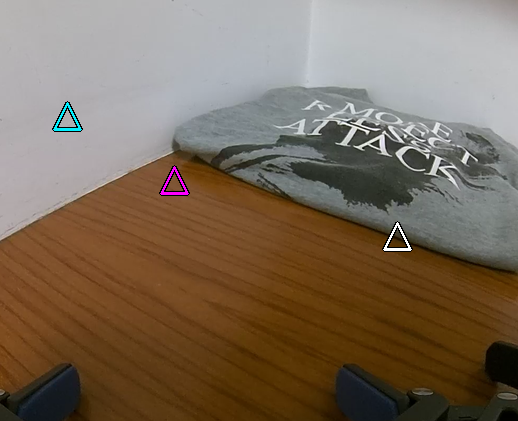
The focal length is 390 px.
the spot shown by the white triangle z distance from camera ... 27.4 centimeters
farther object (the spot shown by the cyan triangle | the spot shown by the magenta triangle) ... The spot shown by the magenta triangle
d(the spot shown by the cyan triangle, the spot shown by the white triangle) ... 26.9 centimeters
